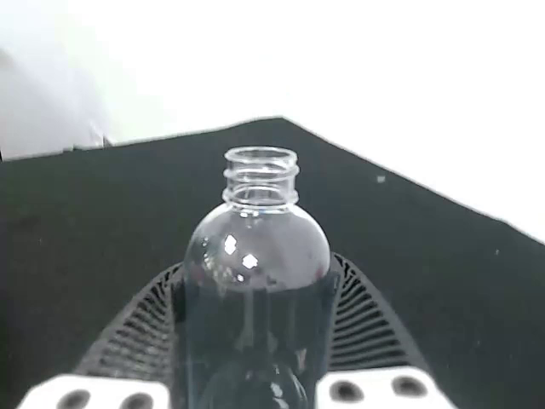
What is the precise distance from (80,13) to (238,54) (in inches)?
21.77

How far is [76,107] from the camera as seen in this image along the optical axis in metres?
1.14

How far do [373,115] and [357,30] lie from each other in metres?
0.08

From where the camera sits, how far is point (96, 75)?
926 millimetres

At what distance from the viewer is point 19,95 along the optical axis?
1447mm

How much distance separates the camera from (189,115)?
0.68 meters

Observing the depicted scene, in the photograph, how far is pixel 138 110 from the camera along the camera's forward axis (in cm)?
83.1

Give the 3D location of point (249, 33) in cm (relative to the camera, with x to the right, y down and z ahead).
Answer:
(-2.2, -21.1, 49.1)

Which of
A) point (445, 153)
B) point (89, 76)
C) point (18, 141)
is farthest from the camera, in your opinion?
point (18, 141)

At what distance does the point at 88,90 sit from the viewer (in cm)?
100.7

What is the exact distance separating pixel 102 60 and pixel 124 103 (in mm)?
107

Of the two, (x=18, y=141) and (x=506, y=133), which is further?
(x=18, y=141)

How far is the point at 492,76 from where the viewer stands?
0.30 meters

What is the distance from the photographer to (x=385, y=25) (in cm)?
35.1

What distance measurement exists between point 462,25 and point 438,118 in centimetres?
7.6

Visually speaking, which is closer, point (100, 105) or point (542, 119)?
point (542, 119)

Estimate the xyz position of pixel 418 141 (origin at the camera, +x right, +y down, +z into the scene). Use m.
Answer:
(0.146, -0.056, 0.374)

